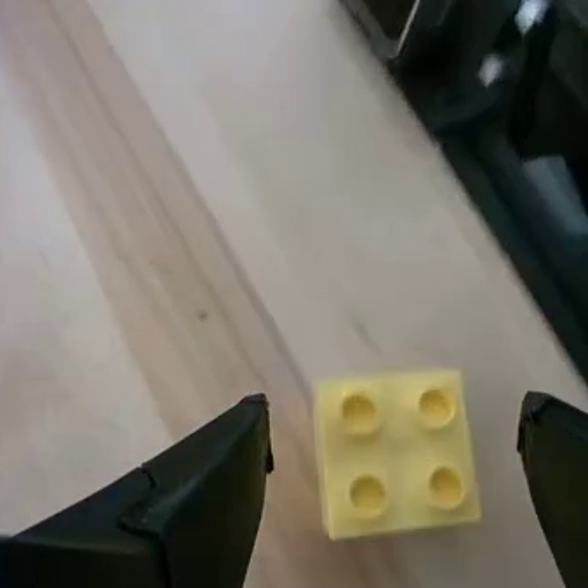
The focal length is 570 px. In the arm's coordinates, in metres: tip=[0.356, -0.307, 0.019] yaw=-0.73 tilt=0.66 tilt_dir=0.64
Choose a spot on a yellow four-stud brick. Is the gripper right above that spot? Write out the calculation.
Yellow four-stud brick: pixel (394, 456)
Where the gripper would land: (388, 423)
Error right in the picture ≈ 0.002 m
Error up in the picture ≈ -0.006 m
Picture right, in the arm's axes = (cos(yaw), sin(yaw)) = (cos(-0.73), sin(-0.73)) = (0.745, -0.667)
Picture up, in the arm's axes = (-sin(yaw), cos(yaw)) = (0.667, 0.745)
Move = error right × picture right + error up × picture up = 0.002 × (0.745, -0.667) + (-0.006) × (0.667, 0.745) = (-0.003, -0.006) m
Target = tip + move = (0.356, -0.307) + (-0.003, -0.006) = (0.353, -0.313) m
Distance to move = √((-0.003)² + (-0.006)²) = 0.007 m
Lined up (within 0.02 m)? 0.007 < 0.02, so yes
